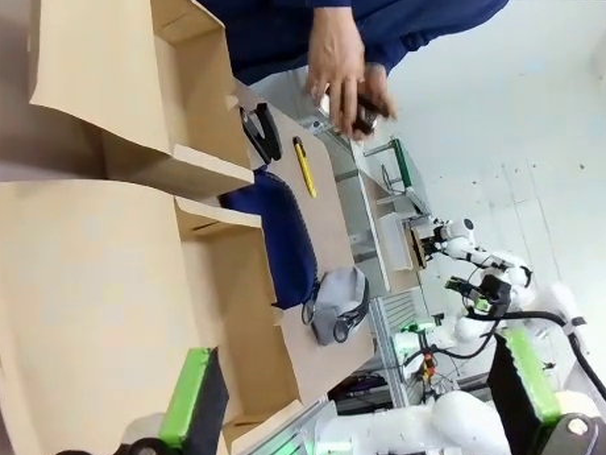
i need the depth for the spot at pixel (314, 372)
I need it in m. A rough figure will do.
0.8

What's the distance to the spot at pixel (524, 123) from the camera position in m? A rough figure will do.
3.5

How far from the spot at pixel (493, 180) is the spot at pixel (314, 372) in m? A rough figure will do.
3.2

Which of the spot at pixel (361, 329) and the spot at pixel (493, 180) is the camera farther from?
spot at pixel (493, 180)

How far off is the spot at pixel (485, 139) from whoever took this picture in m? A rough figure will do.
3.6

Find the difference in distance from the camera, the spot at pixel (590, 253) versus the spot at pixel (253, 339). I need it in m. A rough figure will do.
2.6

